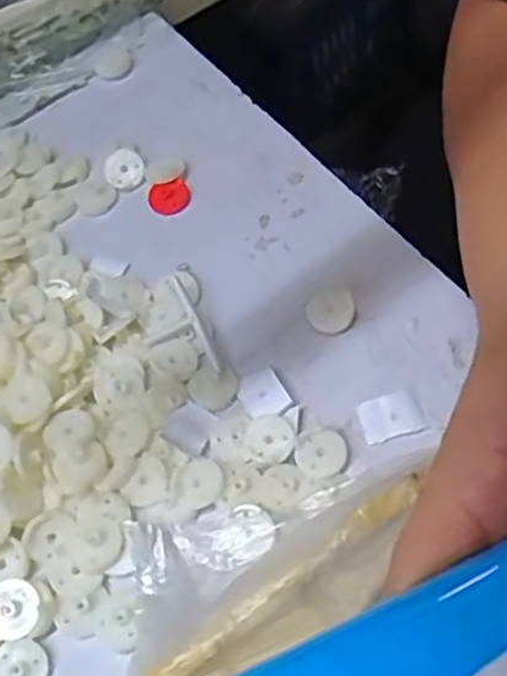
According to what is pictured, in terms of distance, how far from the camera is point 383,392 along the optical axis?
342mm

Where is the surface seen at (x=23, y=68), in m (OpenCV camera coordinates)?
(-0.146, -0.172, 0.479)

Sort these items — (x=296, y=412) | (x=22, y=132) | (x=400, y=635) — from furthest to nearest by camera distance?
(x=22, y=132) > (x=296, y=412) > (x=400, y=635)

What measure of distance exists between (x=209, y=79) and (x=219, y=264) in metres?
0.141

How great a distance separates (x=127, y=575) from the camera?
1.026 ft

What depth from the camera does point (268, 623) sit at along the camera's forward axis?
26.8 cm

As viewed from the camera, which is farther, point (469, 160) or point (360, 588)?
point (469, 160)

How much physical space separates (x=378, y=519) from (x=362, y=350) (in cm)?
10.2

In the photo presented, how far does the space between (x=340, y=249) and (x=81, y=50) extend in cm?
23.2

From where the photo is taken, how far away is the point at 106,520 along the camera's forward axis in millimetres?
321

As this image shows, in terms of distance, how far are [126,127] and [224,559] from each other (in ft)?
0.870

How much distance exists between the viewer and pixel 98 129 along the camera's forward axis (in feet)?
1.467

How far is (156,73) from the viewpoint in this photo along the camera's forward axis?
0.468 m

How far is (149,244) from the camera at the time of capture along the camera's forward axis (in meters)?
0.404

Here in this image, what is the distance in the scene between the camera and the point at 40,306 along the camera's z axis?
38.9cm

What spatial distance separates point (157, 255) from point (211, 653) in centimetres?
21.2

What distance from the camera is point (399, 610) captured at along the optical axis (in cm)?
16.0

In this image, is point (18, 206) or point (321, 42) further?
point (321, 42)

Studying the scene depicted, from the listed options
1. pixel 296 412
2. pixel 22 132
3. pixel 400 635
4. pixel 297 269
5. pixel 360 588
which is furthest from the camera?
pixel 22 132

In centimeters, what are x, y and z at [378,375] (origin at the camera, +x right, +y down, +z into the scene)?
(5.9, 1.8, 34.6)

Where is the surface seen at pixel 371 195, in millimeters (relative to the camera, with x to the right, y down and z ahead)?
(140, -170, 874)

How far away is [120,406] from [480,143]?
200 millimetres

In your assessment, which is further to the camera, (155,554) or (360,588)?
(155,554)
